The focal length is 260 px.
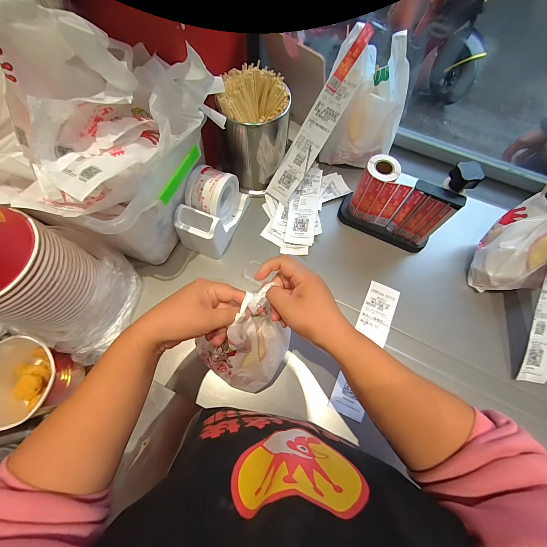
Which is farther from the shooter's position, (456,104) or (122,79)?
(456,104)

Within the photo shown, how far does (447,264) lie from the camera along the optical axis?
0.53 meters

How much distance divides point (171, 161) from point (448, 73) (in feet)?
8.69

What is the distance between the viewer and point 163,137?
34.6 centimetres

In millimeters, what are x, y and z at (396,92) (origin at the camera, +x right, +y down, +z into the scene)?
(214, -317, 461)

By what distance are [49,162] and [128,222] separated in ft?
0.33

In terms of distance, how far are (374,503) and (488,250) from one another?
46.5cm

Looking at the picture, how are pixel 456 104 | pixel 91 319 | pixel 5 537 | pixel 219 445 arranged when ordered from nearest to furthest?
pixel 5 537 < pixel 219 445 < pixel 91 319 < pixel 456 104

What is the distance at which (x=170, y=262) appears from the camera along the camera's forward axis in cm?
50.9

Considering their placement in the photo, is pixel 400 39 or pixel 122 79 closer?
pixel 122 79

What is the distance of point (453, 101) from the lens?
2.12 metres

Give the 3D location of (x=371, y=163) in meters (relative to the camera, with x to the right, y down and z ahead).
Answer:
(0.162, -0.182, 0.437)

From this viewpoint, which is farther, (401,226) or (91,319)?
(401,226)

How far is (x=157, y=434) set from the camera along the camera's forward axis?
46.2 cm

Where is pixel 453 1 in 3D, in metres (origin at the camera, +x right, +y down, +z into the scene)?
(1.253, -1.893, 1.836)

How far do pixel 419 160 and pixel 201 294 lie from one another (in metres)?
0.60

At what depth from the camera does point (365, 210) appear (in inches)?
19.78

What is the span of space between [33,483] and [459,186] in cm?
58.5

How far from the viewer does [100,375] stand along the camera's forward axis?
0.24m

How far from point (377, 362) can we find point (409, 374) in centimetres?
3.6

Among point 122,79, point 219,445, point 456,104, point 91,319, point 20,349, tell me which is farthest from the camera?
point 456,104

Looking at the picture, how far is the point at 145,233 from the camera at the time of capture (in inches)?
16.38

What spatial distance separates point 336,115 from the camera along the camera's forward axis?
1.574ft
